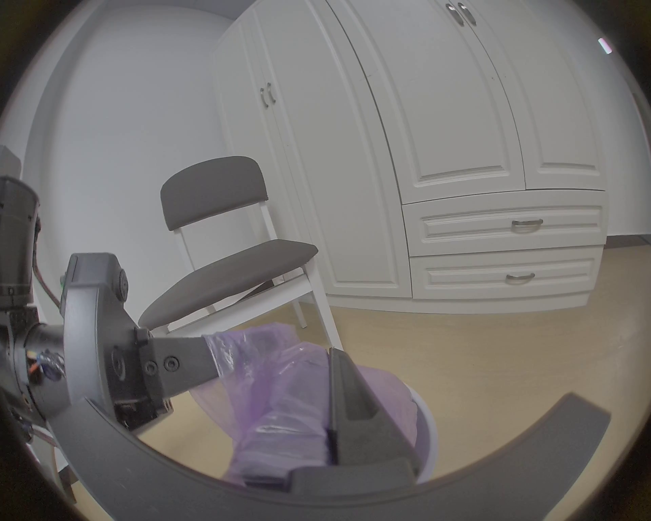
**Work out which of the spot at pixel <468, 174> and the spot at pixel <373, 278> is closer to the camera.**
spot at pixel <468, 174>

**How far off is the spot at pixel <419, 244> from whoever took this picture? In cm, please.**
54.8

**How much further from the lens than the spot at pixel <383, 109> is the spot at pixel <480, 293>? In cm, please.**
7.2

**The spot at pixel <392, 246> from the spot at pixel <480, 293>, distance? In cm, please.**
37.0

**Can you tell if the spot at pixel <392, 246> is more than 100 cm away from the camera?**
no

**Distance of the spot at pixel <285, 144> from camera < 100 cm?**
yes

**How much distance lies between the spot at pixel <373, 278> and the spot at pixel <419, 244>, point to point? In cm, please.**
23.5

